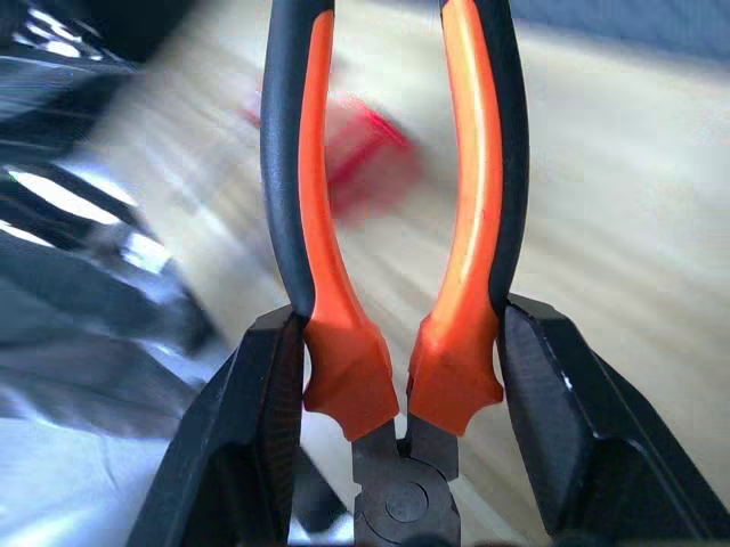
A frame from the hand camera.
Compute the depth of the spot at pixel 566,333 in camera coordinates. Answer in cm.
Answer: Close to 7.4 centimeters.
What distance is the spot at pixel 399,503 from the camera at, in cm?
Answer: Around 9.2 centimeters.
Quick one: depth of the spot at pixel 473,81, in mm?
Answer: That's 79 millimeters.
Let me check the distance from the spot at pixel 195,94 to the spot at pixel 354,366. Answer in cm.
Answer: That's roughly 49.0 centimeters.
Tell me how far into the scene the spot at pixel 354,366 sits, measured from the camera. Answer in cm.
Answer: The depth is 8.7 centimeters.
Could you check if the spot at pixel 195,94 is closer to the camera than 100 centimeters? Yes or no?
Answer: yes
